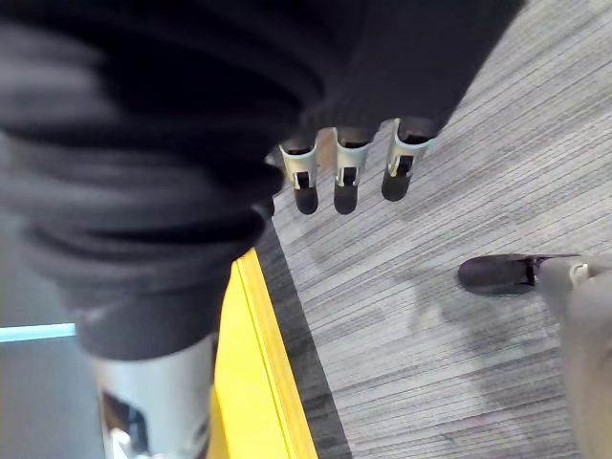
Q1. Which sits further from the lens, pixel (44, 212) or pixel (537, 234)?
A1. pixel (537, 234)

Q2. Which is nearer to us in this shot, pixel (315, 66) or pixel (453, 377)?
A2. pixel (315, 66)

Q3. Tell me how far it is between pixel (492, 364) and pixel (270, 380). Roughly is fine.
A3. 373 millimeters

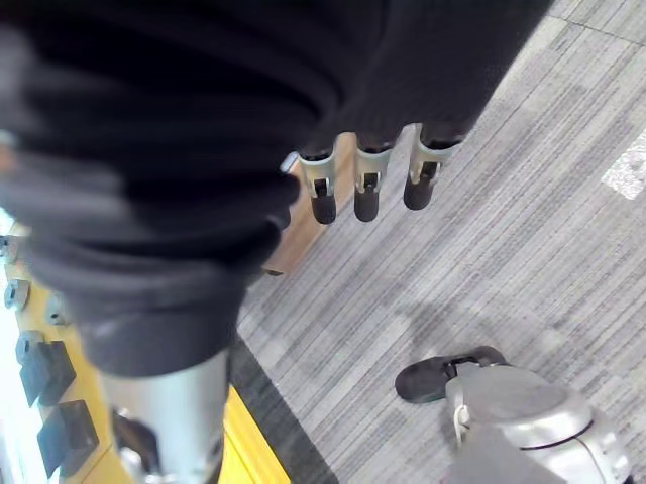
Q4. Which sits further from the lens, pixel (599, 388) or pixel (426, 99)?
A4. pixel (599, 388)

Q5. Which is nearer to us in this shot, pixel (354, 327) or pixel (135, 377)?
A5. pixel (135, 377)

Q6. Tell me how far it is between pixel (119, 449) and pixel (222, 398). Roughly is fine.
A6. 28 millimeters

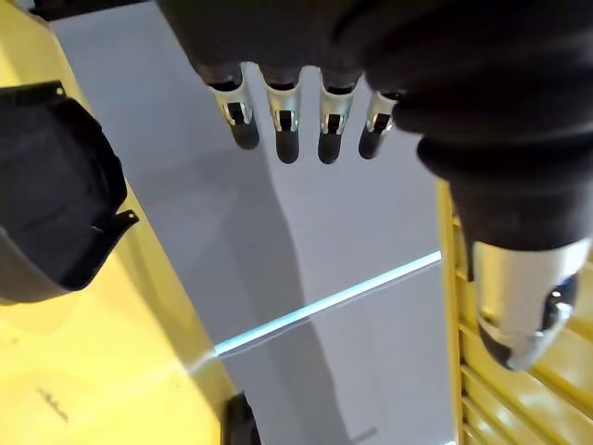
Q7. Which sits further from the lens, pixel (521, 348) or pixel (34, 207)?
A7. pixel (34, 207)

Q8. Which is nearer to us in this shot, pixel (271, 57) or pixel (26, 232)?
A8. pixel (271, 57)

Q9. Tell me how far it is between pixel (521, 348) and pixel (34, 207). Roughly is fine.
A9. 207 millimeters

